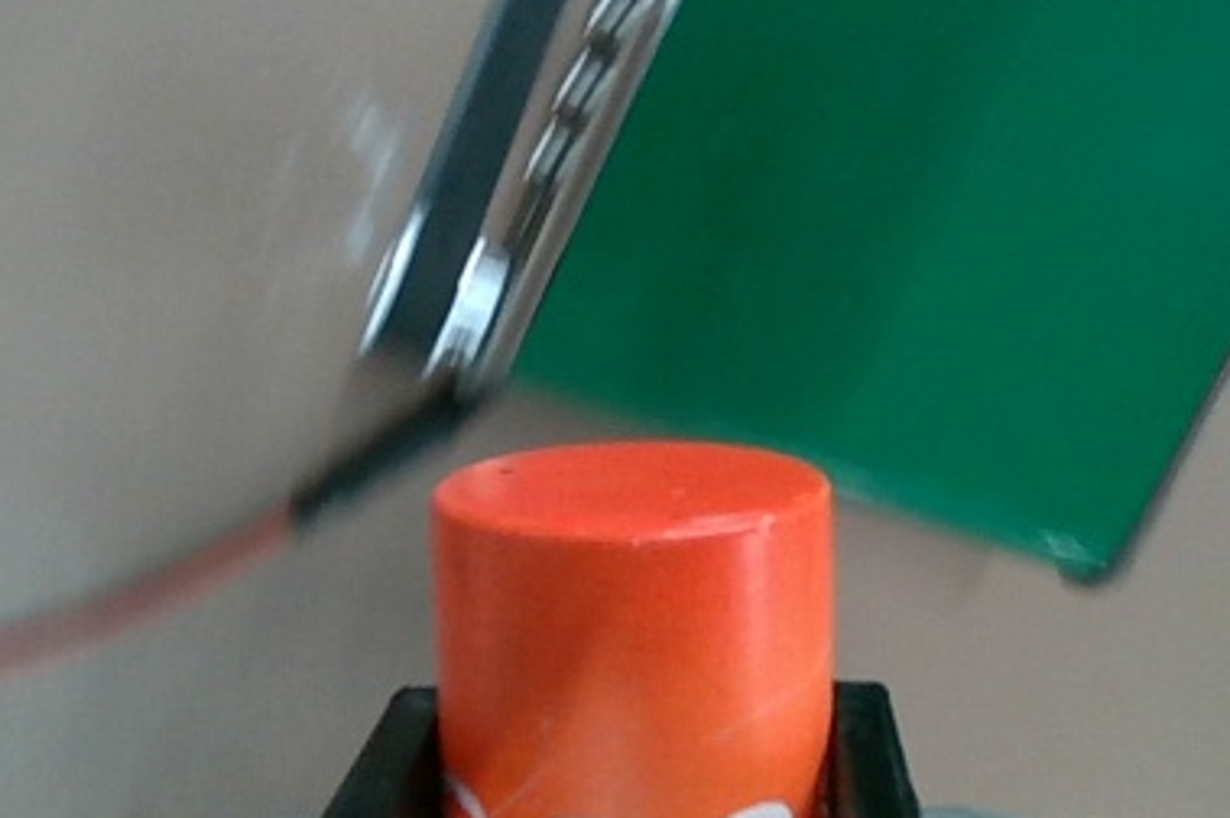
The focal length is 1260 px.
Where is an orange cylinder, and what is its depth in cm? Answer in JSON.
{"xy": [634, 589], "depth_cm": 12.5}
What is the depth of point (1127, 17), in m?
0.25
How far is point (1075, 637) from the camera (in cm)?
38.2
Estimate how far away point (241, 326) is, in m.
0.29
